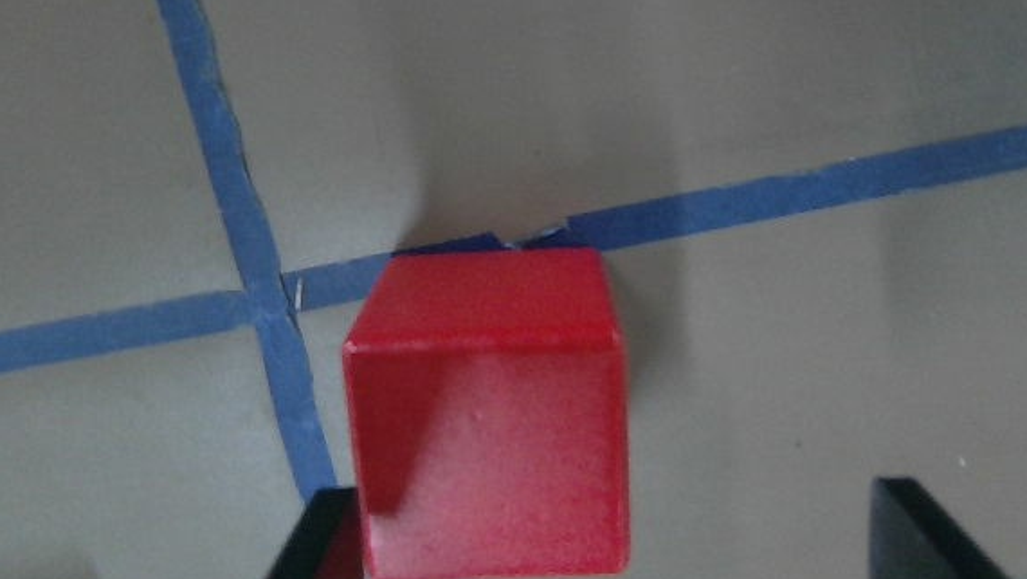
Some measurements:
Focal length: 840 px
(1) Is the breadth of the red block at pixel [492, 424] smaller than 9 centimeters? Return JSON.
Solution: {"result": true}
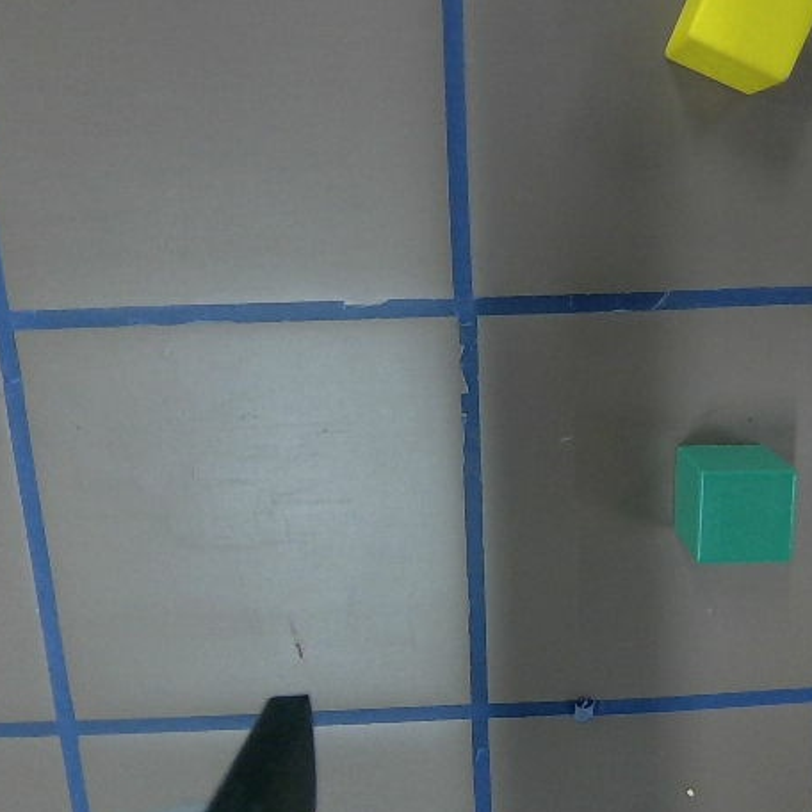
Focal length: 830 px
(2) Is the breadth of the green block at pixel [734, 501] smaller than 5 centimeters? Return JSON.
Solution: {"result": false}
